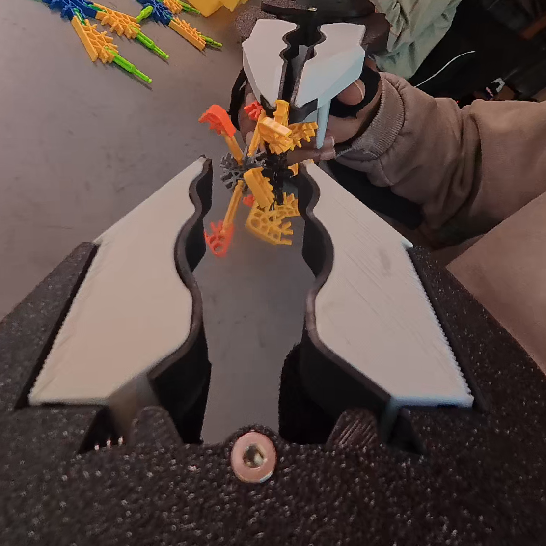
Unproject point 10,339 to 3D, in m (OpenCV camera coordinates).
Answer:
(-0.048, 0.011, 0.073)

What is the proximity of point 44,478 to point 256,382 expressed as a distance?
0.516 feet

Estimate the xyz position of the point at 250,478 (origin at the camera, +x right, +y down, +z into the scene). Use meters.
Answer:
(-0.003, 0.025, 0.056)

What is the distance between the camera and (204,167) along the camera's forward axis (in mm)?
124

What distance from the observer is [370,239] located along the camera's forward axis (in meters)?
0.098

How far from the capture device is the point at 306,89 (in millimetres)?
159

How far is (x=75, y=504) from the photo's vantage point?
52 millimetres

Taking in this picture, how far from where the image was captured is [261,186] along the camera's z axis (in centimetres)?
14.2

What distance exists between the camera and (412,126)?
0.357 metres

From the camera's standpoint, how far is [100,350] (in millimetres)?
73

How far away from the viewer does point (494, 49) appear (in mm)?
1094

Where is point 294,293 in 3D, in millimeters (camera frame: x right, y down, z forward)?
(14, 10, 267)

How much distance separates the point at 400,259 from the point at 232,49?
406 millimetres

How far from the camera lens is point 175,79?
296 mm
